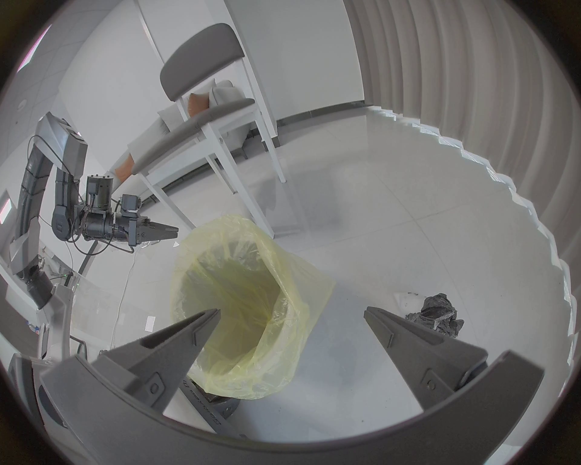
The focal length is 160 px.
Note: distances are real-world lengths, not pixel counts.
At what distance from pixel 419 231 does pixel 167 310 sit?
3.244 ft

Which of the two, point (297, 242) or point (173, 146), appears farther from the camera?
point (297, 242)

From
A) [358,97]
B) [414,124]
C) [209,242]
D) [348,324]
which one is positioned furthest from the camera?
[358,97]

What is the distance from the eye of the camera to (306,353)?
322 mm

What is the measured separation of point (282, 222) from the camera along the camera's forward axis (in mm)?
629

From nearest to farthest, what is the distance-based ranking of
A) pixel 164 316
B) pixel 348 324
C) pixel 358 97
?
pixel 348 324
pixel 164 316
pixel 358 97

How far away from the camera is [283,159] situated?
1.027 m

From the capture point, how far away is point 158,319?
0.495 m

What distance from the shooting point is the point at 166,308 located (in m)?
0.521

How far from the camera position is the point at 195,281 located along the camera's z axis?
0.843ft

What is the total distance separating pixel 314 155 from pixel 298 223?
1.922 ft

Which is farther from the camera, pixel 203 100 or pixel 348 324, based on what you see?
pixel 203 100

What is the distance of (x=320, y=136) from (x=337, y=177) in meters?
0.678

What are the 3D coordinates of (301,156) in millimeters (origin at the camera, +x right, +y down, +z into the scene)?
(77, -508, 977)

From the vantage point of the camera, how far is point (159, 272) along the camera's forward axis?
673 mm

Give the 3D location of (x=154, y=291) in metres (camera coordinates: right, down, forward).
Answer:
(-0.671, 0.290, 0.599)

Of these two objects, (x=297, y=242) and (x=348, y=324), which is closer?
(x=348, y=324)

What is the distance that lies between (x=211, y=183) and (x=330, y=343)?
1.325m

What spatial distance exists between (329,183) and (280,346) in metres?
0.689

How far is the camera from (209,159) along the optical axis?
2.445ft

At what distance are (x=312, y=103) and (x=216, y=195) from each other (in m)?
1.558

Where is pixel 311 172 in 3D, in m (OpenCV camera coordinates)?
(0.118, -0.329, 0.808)

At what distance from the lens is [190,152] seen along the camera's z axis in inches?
13.10
